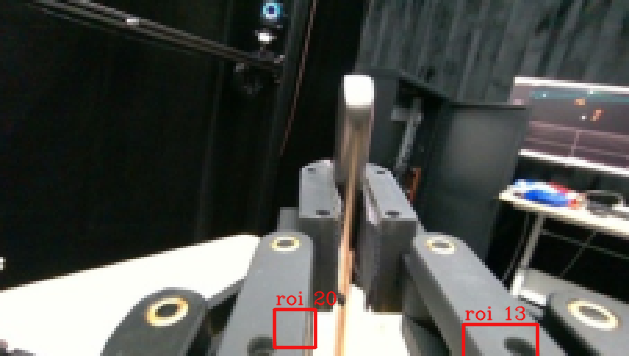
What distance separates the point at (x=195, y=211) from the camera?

The depth of the point at (x=195, y=211) is 1.5 meters.

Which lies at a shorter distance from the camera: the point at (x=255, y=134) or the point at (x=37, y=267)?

Between the point at (x=255, y=134) and the point at (x=37, y=267), the one closer to the camera is the point at (x=37, y=267).

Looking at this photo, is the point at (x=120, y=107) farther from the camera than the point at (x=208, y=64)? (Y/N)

N

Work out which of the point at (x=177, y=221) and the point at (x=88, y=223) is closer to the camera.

For the point at (x=177, y=221) versus the point at (x=88, y=223), closer to the camera is the point at (x=88, y=223).

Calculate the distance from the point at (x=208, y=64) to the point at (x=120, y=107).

The distance separating the point at (x=208, y=64) and the point at (x=120, y=107) is roughly 0.4 meters.

